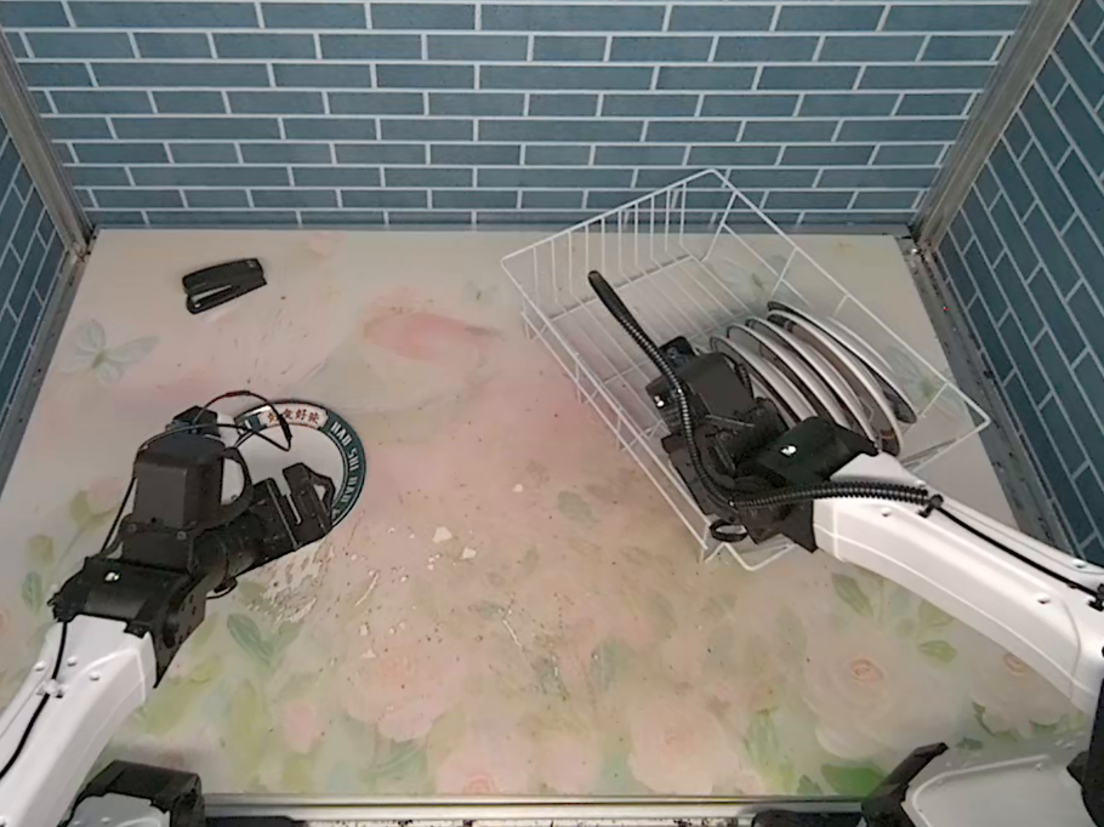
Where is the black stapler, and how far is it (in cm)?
(210, 287), 113.0 cm
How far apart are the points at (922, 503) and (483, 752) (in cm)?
47.3
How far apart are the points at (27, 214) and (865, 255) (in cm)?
112.3
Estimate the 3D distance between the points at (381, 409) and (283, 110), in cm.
39.5
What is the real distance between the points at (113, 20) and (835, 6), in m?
0.821
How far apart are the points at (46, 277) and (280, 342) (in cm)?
36.1
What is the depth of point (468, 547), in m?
0.940
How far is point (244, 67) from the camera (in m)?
1.069
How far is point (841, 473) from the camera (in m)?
0.583
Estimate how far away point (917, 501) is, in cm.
54.8
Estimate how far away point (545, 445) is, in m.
1.035
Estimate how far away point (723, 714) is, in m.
0.837
